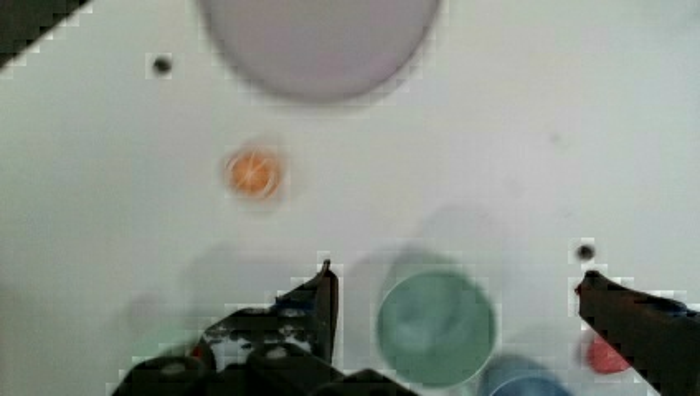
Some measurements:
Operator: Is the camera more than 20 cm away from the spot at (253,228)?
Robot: Yes.
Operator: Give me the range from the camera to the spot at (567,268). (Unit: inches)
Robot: Around 21.2 in.
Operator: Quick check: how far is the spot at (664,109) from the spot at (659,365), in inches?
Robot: Around 20.0 in.
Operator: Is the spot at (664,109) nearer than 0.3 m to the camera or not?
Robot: No.
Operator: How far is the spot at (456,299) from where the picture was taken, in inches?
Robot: Around 21.1 in.
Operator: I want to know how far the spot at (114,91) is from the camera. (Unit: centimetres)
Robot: Around 54.3 cm.
